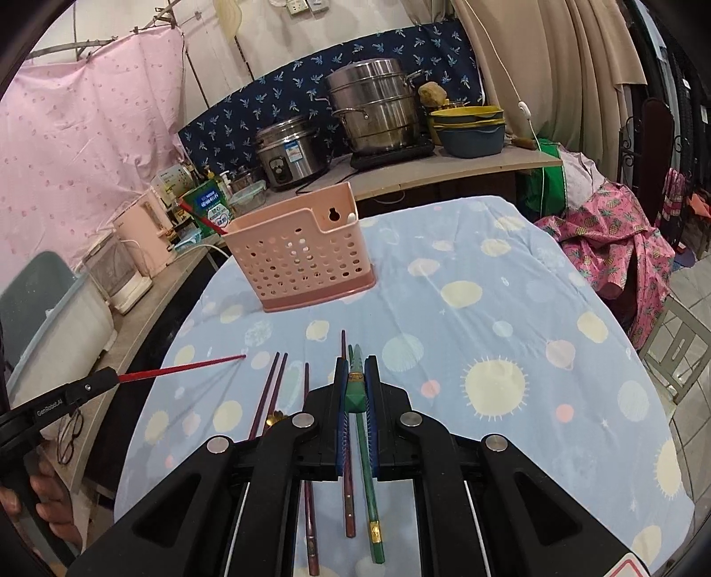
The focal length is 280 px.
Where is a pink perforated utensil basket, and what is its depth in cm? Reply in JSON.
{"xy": [300, 253], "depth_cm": 35.8}
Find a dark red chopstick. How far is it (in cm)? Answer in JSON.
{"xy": [309, 527], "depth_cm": 17.2}
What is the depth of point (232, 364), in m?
0.356
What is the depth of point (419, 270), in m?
0.396
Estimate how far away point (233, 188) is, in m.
1.091
